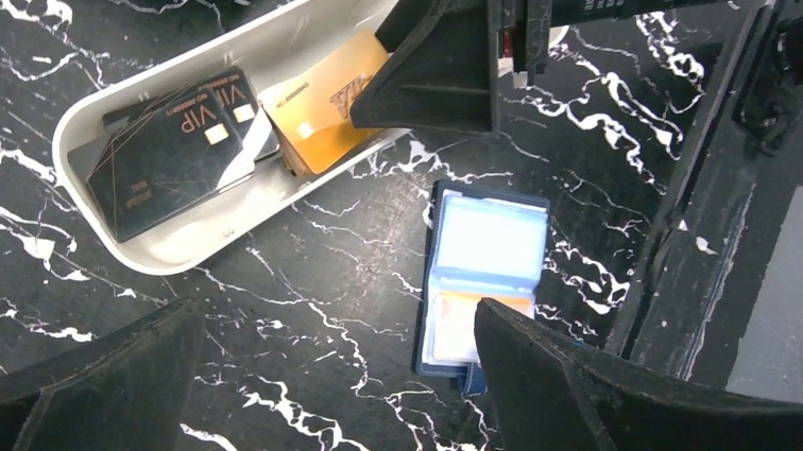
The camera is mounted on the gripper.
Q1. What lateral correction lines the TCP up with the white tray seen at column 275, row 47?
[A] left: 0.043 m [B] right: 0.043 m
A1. A

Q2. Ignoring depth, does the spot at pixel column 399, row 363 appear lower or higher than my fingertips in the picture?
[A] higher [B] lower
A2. B

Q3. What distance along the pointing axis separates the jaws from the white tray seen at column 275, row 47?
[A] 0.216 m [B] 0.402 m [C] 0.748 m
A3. A

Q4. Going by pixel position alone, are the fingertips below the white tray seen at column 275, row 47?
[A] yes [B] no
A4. A

